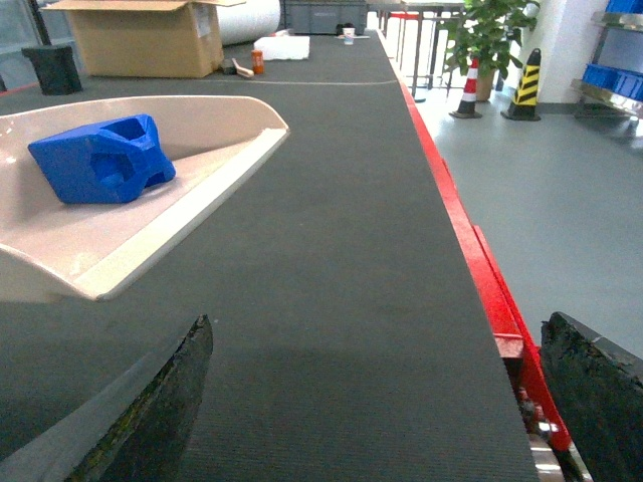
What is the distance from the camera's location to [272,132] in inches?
12.61

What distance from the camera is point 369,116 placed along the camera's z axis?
1.070 metres

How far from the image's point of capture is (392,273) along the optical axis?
48.6 cm

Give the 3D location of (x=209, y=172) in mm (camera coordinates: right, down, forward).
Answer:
(-89, -58, 297)

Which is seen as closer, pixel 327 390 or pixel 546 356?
pixel 546 356

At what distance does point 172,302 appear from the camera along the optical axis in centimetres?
44.0

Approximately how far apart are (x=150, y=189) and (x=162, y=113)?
81 millimetres

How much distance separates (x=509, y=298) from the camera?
444 millimetres

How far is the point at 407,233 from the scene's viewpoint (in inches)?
22.39

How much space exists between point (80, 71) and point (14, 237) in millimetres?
1701

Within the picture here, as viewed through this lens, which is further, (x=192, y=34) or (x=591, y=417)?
(x=192, y=34)

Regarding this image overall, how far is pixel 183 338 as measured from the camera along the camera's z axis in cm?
8.9

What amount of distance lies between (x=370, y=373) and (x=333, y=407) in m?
0.048

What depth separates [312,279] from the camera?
475mm

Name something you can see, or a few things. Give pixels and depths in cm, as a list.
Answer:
- scoop (101, 162): 26.2 cm

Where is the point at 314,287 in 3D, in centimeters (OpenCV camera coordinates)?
(-1.6, 4.4, 46.2)

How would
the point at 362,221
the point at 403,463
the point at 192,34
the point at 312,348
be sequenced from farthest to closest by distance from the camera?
the point at 192,34
the point at 362,221
the point at 312,348
the point at 403,463

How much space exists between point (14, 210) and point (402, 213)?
0.482 m
